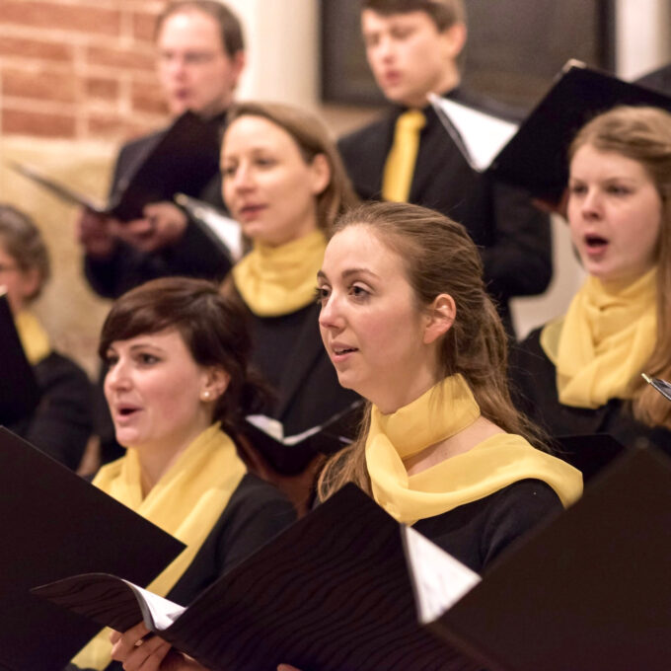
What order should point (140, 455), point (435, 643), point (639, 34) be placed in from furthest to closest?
point (639, 34) → point (140, 455) → point (435, 643)

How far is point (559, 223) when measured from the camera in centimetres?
856

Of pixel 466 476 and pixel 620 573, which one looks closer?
pixel 620 573

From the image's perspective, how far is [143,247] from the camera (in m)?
6.14

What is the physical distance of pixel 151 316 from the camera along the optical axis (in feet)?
15.4

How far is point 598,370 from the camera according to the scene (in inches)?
173

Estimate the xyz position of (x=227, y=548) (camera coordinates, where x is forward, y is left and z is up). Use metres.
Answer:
(4.27, 0.19, -0.37)

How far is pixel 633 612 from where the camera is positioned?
8.05ft

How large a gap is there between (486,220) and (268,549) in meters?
2.76

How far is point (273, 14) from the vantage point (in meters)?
8.05

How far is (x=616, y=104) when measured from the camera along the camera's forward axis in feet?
15.6

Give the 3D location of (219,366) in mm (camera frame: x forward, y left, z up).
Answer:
(4805, 225, -60)

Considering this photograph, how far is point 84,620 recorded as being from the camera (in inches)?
150

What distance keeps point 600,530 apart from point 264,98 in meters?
5.74

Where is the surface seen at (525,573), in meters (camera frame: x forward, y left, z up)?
(2.35, -0.18, -0.23)

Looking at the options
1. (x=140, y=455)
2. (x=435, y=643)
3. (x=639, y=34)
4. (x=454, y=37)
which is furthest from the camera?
(x=639, y=34)

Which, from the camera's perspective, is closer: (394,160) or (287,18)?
(394,160)

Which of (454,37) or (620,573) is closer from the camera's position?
(620,573)

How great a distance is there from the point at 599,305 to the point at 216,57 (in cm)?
235

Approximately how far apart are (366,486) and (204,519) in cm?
77

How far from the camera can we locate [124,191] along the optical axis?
5.87 m

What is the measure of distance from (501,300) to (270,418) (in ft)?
2.07

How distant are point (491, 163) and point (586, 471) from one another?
1274 mm
